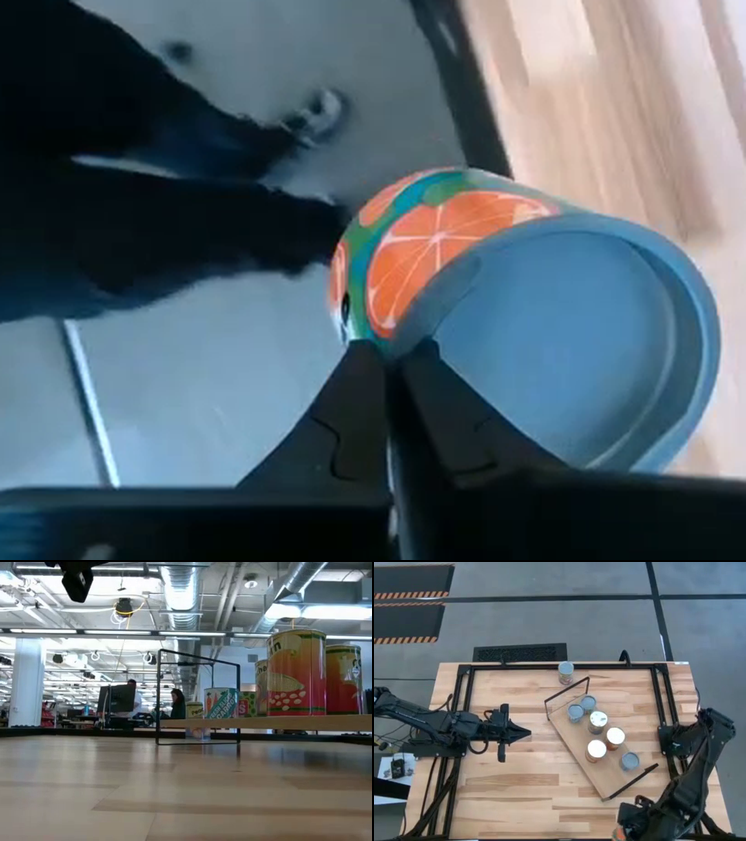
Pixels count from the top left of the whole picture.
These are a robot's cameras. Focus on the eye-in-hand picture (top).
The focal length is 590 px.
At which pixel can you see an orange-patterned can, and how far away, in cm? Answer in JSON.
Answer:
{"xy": [527, 321], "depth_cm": 12.5}

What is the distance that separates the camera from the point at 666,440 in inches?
4.95

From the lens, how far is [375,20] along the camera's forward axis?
103.3cm

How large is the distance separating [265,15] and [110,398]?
969mm

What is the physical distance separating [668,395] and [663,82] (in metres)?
0.205

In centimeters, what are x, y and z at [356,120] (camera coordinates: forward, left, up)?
(107.1, 3.2, 29.1)

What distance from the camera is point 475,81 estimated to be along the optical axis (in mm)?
314

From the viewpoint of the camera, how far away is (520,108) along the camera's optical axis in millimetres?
308

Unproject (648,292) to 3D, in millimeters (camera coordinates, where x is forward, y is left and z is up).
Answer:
(124, -55, -2)

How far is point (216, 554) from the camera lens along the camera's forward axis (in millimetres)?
35

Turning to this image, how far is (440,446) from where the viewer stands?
0.224ft

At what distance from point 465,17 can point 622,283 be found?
23.2cm

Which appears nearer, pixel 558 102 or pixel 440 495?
pixel 440 495

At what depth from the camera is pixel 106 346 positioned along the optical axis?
139.5 centimetres

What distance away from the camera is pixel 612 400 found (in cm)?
13.1

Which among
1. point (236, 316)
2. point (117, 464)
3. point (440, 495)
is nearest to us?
point (440, 495)

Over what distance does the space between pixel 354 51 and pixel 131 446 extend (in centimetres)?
105.3

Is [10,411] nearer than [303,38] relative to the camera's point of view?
No
